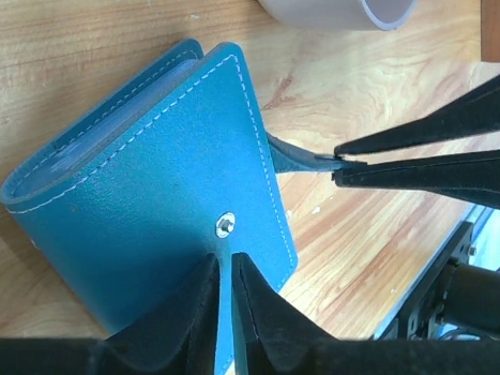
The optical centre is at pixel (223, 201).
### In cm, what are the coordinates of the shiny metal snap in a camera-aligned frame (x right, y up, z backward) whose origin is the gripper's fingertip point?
(0.1, 1.2, 0.7)

